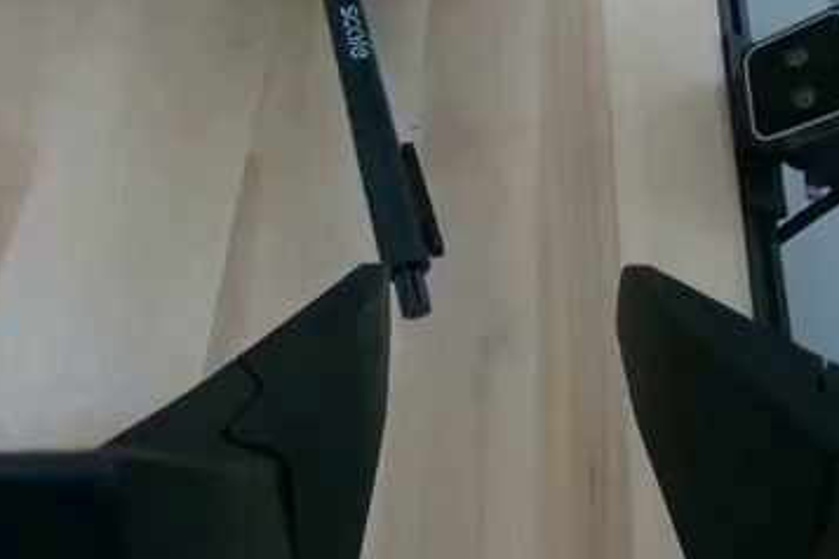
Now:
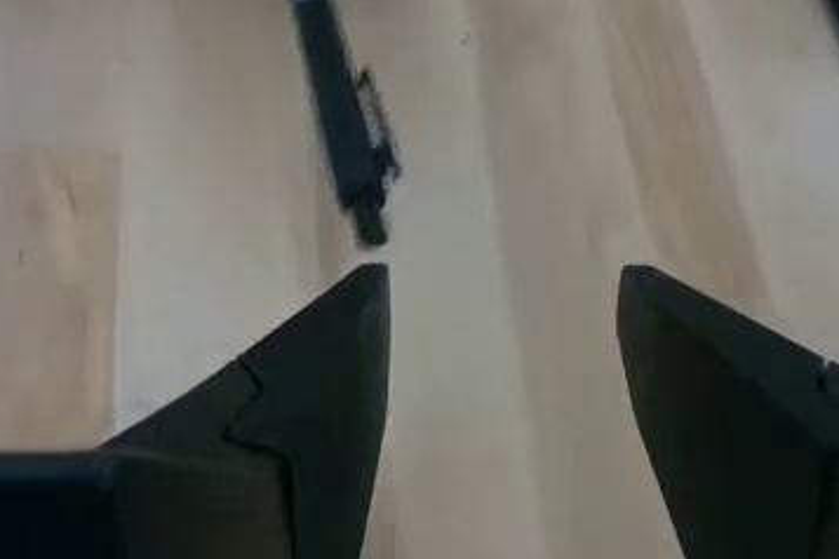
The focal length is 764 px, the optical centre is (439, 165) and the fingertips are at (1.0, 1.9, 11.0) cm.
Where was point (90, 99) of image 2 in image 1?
[22, 89]
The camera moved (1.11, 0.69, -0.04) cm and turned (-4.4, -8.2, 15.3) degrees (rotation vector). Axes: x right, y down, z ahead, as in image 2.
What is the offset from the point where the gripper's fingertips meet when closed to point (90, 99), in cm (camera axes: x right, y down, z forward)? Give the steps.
In image 1: (22, 89)
Lens distortion: small
Corrected for the turn = (22, 89) rotated by (4.4, 8.2, -15.3) degrees = (139, 129)
Disparity in x = 139 − 90 = 49 px
Pixels from centre = 139 − 439 = -300 px
Depth = (focal length × move right − pixels from centre × move ahead) / disparity = (764 × 1.11 − (-300) × (-0.04)) / 49 = (848.04 − 12) / 49 = 836.04 / 49 = 17.1 cm
Right of the camera = (x − centre x) × depth / focal length = (90 − 439) × 17.1 / 764 = -7.8 cm
Down from the camera = (y − centre y) × depth / focal length = (99 − 165) × 17.1 / 764 = -1.5 cm
From the fingertips = (right, down, depth) − fingertips = (-7.8, -1.5, 17.1) − (1.0, 1.9, 11.0) = (-8.8, -3.4, 6.1) cm
Between the fingers? no
